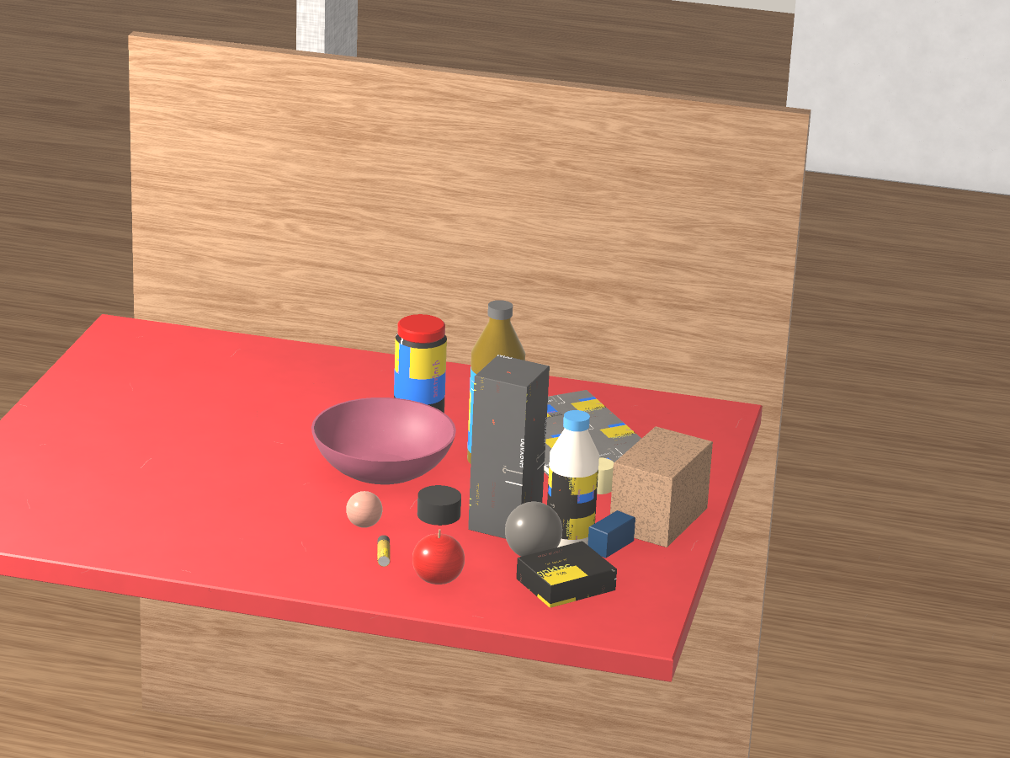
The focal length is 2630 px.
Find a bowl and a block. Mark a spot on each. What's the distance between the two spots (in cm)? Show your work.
Bowl: at (383, 439), depth ≈ 328.5 cm
Block: at (612, 533), depth ≈ 305.1 cm
Gap across the image ≈ 29.5 cm
Depth gap = 328.5 - 305.1 = 23.4 cm
Distance = sqrt(gap across the image^2 + depth gap^2) = sqrt(29.5^2 + 23.4^2) = 37.7 cm
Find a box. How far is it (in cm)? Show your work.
Pixel: (662, 483)
Opposite edges: (645, 540), (674, 431)
Apparent size = sqrt((674 - 645)^2 + (540 - 431)^2) = 113 px
True size ≈ 14.2 cm
Depth = focal length * true size / apparent size = 2630 * 14.2 / 113 = 330.5 cm
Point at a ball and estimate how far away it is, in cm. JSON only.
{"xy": [364, 509], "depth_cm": 307.6}
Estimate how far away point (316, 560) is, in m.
3.025
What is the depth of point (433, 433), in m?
3.265
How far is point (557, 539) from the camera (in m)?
3.025
